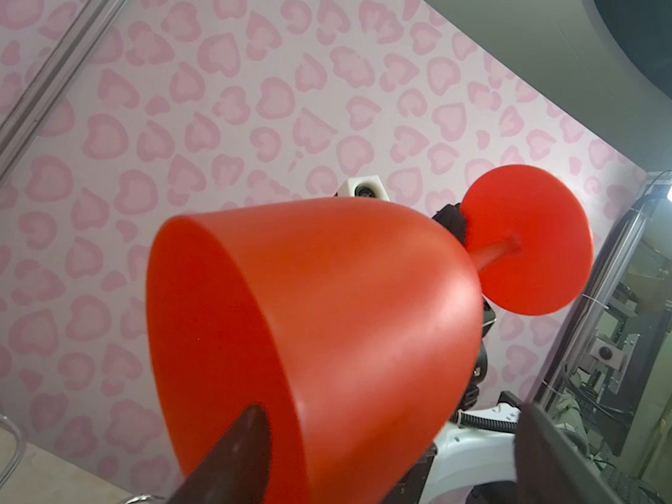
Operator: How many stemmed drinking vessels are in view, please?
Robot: There is one stemmed drinking vessel in view.
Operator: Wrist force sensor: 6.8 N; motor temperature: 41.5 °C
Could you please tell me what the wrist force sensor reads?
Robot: The wrist force sensor reads 6.8 N.
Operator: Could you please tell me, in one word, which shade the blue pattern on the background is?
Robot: Pink
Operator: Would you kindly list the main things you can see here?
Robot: Orange-red goblet, white robot arm, patterned wall
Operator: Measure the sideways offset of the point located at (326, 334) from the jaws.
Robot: Left by 14 mm
